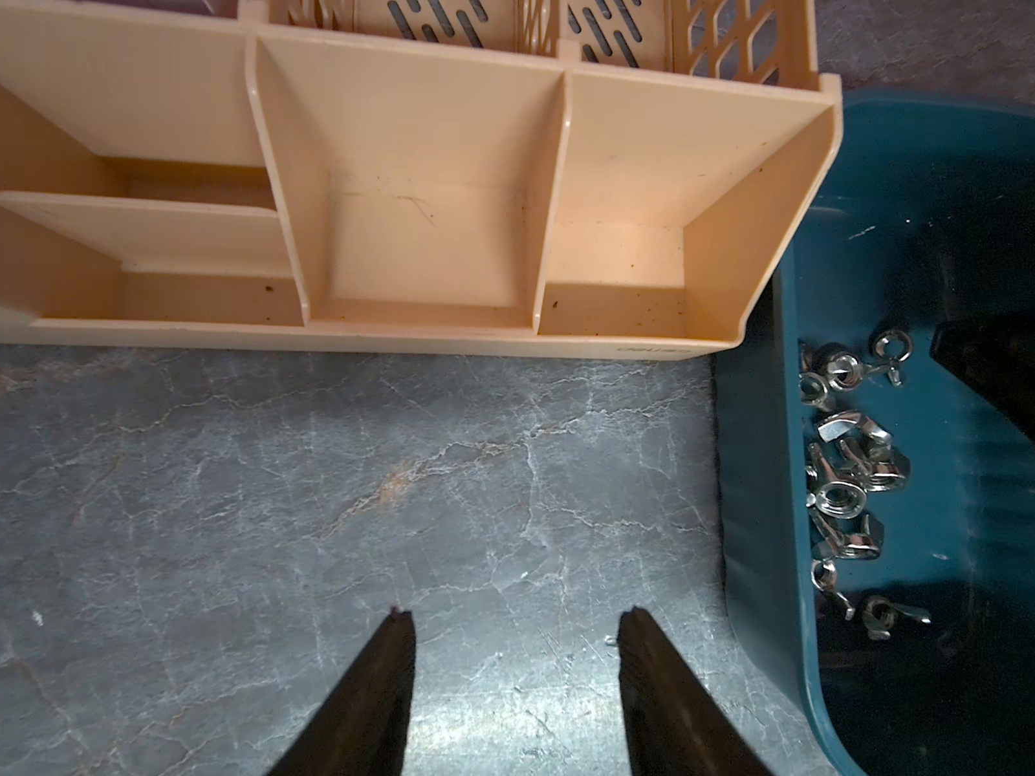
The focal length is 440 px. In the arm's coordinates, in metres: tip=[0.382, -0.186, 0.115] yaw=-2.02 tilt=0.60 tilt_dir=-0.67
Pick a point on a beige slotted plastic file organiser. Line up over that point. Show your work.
Beige slotted plastic file organiser: pixel (187, 182)
Where the gripper would land: (482, 528)
Error right in the picture ≈ -0.121 m
Error up in the picture ≈ 0.136 m
Picture right, in the arm's axes = (cos(yaw), sin(yaw)) = (cos(-2.02), sin(-2.02)) = (-0.434, -0.901)
Picture up, in the arm's axes = (-sin(yaw), cos(yaw)) = (0.901, -0.434)
Move = error right × picture right + error up × picture up = -0.121 × (-0.434, -0.901) + 0.136 × (0.901, -0.434) = (0.175, 0.050) m
Target = tip + move = (0.382, -0.186) + (0.175, 0.050) = (0.557, -0.136) m
Length of the move = √(0.175² + 0.050²) = 0.182 m
Lined up before the move (within 0.02 m)? 0.182 ≥ 0.02, so no
